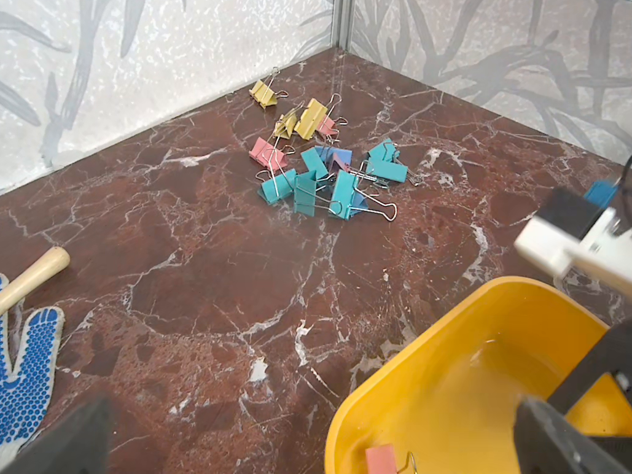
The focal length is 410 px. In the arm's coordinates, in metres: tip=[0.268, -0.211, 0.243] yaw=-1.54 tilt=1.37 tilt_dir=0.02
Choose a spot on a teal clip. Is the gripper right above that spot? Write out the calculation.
Teal clip: pixel (276, 187)
Where the gripper would land: below the image
Offset right in the image ≈ -0.029 m
Offset up in the image ≈ 0.350 m
Image right, in the arm's axes = (cos(yaw), sin(yaw)) = (cos(-1.54), sin(-1.54)) = (0.031, -1.000)
Image up, in the arm's axes = (-sin(yaw), cos(yaw)) = (1.000, 0.031)
Move = offset right × image right + offset up × image up = -0.029 × (0.031, -1.000) + 0.350 × (1.000, 0.031) = (0.349, 0.040) m
Goal = tip + move = (0.268, -0.211) + (0.349, 0.040) = (0.617, -0.171) m
Length of the move = √(0.349² + 0.040²) = 0.351 m
Lined up (within 0.02 m)? 0.351 ≥ 0.02, so no
